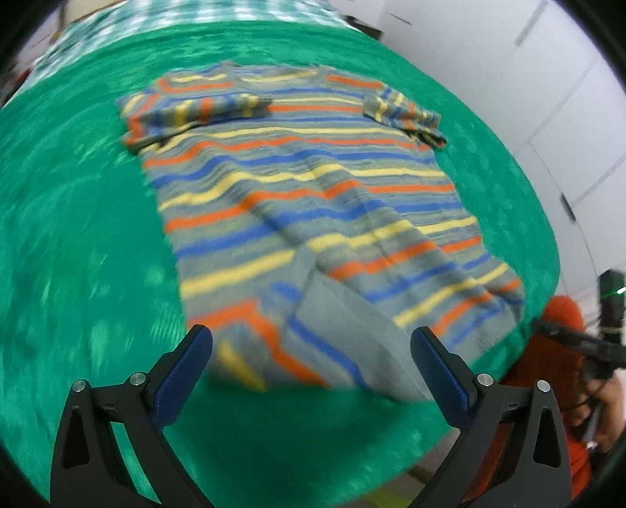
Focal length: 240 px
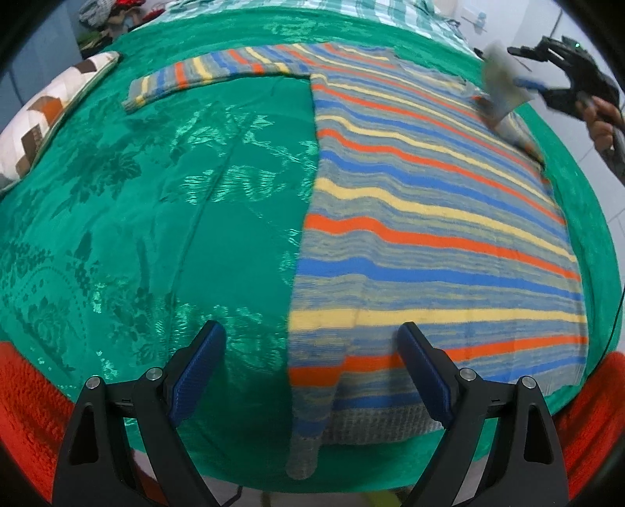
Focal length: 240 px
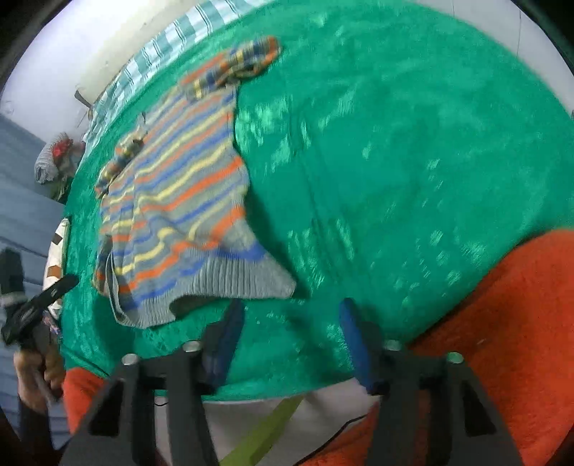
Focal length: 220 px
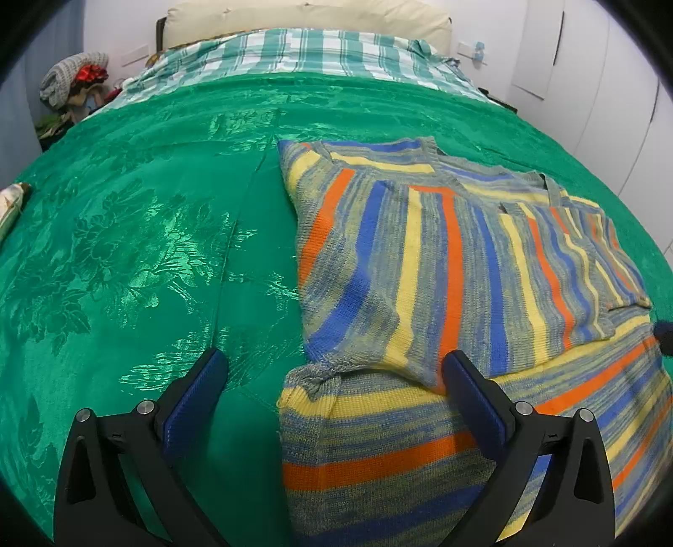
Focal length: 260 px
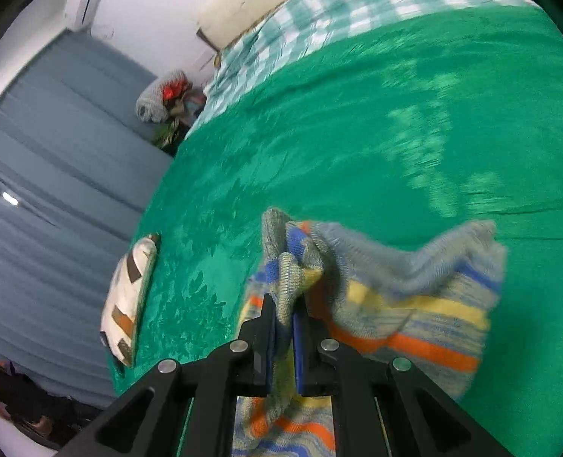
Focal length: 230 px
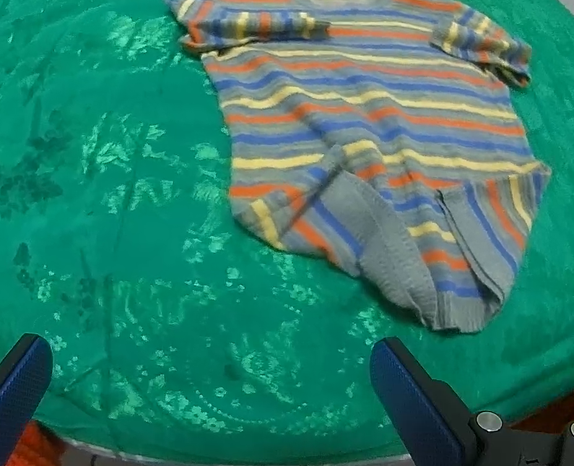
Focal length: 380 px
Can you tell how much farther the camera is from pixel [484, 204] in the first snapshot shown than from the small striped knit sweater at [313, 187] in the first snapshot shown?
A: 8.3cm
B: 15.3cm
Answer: A: 8.3cm
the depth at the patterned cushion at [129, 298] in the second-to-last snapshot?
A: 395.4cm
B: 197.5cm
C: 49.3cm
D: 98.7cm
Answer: C: 49.3cm
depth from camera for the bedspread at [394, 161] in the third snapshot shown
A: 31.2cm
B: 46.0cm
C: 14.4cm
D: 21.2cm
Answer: C: 14.4cm
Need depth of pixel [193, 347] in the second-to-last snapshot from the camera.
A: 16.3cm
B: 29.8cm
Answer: B: 29.8cm
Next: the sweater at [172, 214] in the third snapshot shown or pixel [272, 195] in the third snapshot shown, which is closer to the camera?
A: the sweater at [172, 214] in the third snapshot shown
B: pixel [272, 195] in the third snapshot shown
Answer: B: pixel [272, 195] in the third snapshot shown
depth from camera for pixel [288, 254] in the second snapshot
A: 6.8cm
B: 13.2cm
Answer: B: 13.2cm
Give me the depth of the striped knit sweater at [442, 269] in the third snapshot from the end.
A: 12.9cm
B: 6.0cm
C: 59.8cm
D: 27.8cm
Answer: A: 12.9cm
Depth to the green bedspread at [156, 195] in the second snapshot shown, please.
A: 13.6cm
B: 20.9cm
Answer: A: 13.6cm
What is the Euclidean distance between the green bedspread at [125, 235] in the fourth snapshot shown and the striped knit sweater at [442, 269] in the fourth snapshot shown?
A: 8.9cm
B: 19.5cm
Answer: B: 19.5cm
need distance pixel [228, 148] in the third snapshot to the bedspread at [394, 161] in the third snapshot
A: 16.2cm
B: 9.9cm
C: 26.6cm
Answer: A: 16.2cm
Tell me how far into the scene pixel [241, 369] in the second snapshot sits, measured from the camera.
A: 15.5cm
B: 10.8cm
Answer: B: 10.8cm
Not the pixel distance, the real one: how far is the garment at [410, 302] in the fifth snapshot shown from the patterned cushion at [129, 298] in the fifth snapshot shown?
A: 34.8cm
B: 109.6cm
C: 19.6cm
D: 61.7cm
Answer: D: 61.7cm
